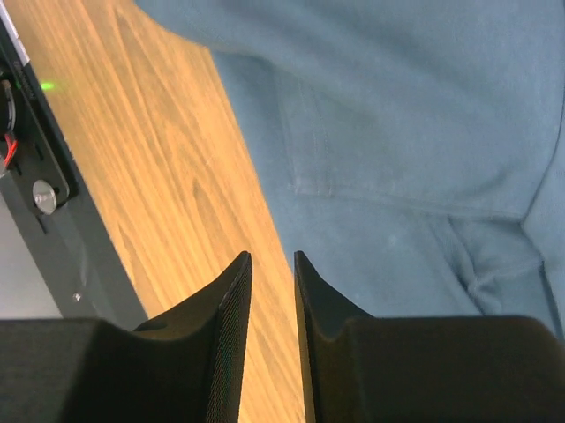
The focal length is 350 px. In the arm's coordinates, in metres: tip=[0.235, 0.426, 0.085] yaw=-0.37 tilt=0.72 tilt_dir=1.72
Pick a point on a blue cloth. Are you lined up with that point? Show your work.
Blue cloth: pixel (401, 121)
Going straight down, the gripper lands at: (318, 220)
Offset right in the picture ≈ 0.043 m
Offset up in the picture ≈ 0.056 m
Picture right, in the arm's axes = (cos(yaw), sin(yaw)) = (cos(-0.37), sin(-0.37)) = (0.932, -0.362)
Picture up, in the arm's axes = (-sin(yaw), cos(yaw)) = (0.362, 0.932)
Move = offset right · picture right + offset up · picture up = 0.043 · (0.932, -0.362) + 0.056 · (0.362, 0.932) = (0.060, 0.037) m
Target = tip + move = (0.235, 0.426) + (0.060, 0.037) = (0.295, 0.463) m
Length of the move = √(0.060² + 0.037²) = 0.070 m
Lined up (within 0.02 m)? 0.070 ≥ 0.02, so no
